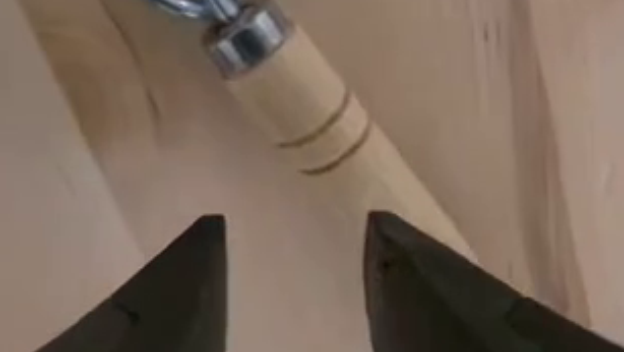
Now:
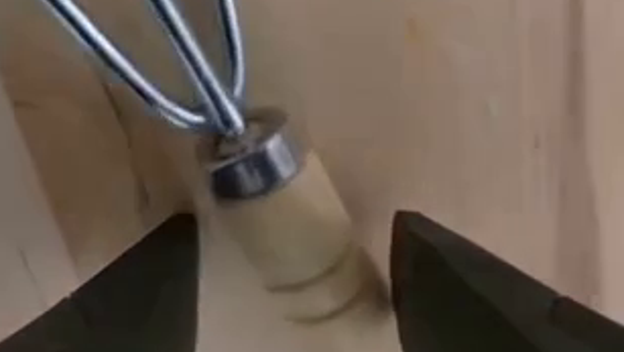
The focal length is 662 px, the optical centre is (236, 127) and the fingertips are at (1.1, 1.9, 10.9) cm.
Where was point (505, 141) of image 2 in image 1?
[457, 34]
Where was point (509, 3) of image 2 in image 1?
out of view
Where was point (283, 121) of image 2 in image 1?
[268, 0]
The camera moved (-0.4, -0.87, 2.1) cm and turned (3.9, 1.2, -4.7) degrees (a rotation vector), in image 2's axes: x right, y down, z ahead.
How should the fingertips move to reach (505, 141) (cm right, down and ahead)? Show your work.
Match in image 1: (457, 34)
Lens distortion: small
With the camera's turn undone = (457, 34) rotated by (-3.9, -1.2, 4.7) degrees = (445, 98)
Shift in x = 445 - 505 = -60 px
Pixels from centre = 445 - 236 = 209 px
Depth = (focal length · move right - pixels from centre · move ahead) / shift = (662 · (-0.4) - 209 · 2.1) / (-60) = (-264.8 - 438.9) / (-60) = -703.7 / (-60) = 11.7 cm
Right of the camera = (x - centre x) · depth / focal length = (505 - 236) · 11.7 / 662 = 4.8 cm
Down from the camera = (y - centre y) · depth / focal length = (141 - 127) · 11.7 / 662 = 0.2 cm
From the fingertips = (right, down, depth) - fingertips = (4.8, 0.2, 11.7) - (1.1, 1.9, 10.9) = (3.7, -1.7, 0.8) cm
If I closed now, would that point be between the fingertips? maybe
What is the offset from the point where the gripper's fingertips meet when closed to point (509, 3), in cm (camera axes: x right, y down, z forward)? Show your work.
Match in image 1: out of view, so can't triangulate
Depth by eye ≈ 11.2 cm
Right of the camera = (x - centre x) · depth / focal length = (509 - 236) · 11.2 / 662 = 4.6 cm
Down from the camera = (y - centre y) · depth / focal length = (3 - 127) · 11.2 / 662 = -2.1 cm
From the fingertips = (right, down, depth) - fingertips = (4.6, -2.1, 11.2) - (1.1, 1.9, 10.9) = (3.5, -4.0, 0.3) cm
If I closed now, would that point be between the fingertips? no
